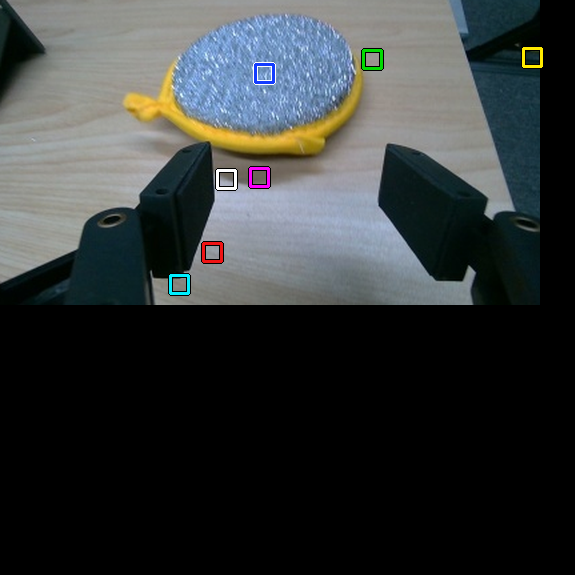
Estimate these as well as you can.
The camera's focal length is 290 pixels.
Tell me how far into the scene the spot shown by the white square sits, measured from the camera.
16.1 centimeters
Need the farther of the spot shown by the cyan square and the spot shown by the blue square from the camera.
the spot shown by the blue square
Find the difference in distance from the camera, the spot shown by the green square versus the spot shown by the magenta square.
4.7 centimeters
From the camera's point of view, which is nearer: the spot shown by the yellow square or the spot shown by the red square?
the spot shown by the red square
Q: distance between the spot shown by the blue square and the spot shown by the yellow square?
136.6 centimeters
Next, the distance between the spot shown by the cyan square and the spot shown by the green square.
18.6 centimeters
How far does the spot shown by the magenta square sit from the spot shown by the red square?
4.5 centimeters
